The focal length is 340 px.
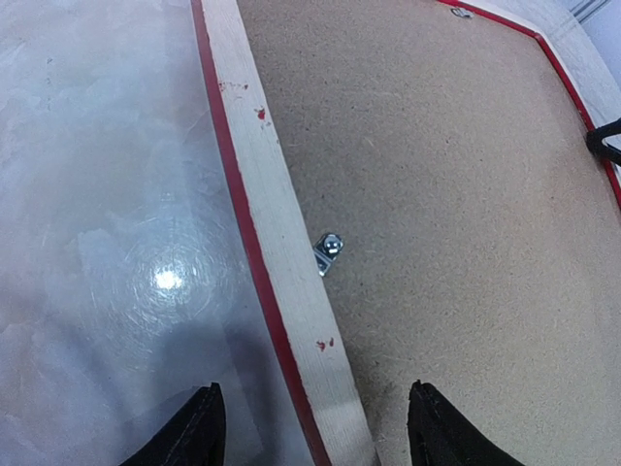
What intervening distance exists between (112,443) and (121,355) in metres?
0.030

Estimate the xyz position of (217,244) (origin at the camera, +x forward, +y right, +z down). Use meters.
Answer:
(0.111, -0.031, 0.003)

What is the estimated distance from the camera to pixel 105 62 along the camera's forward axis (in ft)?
0.372

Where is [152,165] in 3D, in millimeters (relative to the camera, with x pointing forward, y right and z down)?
(110, -56, -24)

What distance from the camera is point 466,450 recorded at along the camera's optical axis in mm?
56

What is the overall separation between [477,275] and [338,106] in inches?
3.76

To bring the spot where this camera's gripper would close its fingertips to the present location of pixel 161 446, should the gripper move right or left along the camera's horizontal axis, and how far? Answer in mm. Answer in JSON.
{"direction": "left", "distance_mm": 34}

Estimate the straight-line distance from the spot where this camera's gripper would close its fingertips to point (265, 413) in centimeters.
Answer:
1.9

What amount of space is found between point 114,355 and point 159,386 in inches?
0.67

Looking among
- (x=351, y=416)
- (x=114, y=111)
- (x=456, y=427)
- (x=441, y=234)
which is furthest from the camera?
(x=441, y=234)

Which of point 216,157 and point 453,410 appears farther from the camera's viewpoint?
point 216,157

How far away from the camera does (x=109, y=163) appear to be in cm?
10.5

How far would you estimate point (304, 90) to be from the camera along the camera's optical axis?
136 mm

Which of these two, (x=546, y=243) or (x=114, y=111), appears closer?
(x=114, y=111)

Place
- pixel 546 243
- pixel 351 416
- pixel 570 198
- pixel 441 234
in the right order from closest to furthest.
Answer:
pixel 351 416 → pixel 441 234 → pixel 546 243 → pixel 570 198

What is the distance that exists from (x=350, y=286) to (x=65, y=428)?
0.109 m

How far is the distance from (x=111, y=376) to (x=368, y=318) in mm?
87

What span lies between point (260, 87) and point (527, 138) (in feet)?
0.586

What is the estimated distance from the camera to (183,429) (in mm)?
68

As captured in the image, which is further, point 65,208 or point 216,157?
point 216,157

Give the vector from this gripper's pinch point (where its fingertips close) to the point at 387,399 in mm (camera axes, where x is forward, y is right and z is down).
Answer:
(14, 25, 7)

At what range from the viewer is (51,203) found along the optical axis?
9.4cm

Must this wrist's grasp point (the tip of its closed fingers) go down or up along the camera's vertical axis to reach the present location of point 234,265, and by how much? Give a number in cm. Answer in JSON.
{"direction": "up", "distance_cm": 4.0}

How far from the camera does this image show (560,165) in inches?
7.83

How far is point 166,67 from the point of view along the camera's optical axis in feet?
0.401

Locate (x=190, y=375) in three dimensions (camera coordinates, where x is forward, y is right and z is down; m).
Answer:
(0.096, -0.038, 0.044)

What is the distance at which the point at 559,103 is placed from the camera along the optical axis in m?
0.235
